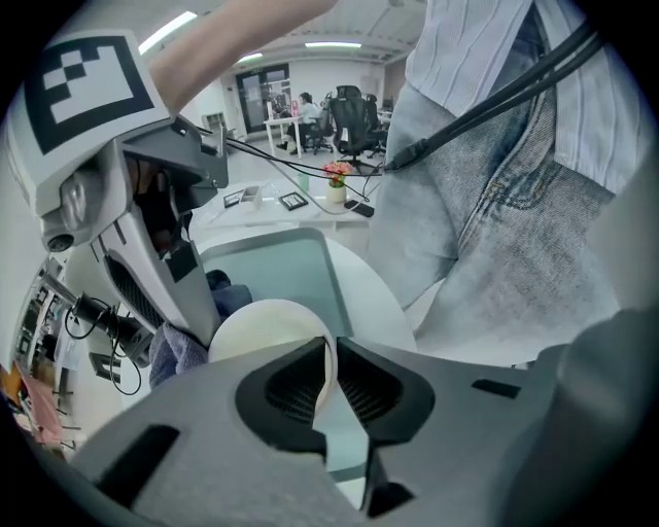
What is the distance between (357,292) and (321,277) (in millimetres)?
55

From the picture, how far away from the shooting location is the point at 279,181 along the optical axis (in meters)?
0.980

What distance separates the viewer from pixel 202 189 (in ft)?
0.289

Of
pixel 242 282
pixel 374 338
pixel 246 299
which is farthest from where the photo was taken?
pixel 242 282

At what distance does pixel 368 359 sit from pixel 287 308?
0.070m

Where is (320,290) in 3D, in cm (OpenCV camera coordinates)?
(-1.2, 3.8, 20.5)

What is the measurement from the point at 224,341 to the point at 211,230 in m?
0.867

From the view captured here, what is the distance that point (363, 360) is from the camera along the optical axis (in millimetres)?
74

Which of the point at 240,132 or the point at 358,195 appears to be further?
the point at 240,132

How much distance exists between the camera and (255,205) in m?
0.736

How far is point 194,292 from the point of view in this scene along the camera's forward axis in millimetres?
68

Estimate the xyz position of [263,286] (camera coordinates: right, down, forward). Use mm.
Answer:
(-95, 35, 212)

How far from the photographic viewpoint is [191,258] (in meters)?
0.066

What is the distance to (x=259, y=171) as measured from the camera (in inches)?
94.70

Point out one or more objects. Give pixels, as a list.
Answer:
- mug wall [271, 330]

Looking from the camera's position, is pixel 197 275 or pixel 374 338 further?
pixel 374 338

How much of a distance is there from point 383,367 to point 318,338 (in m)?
0.055

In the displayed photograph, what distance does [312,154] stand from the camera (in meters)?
2.870
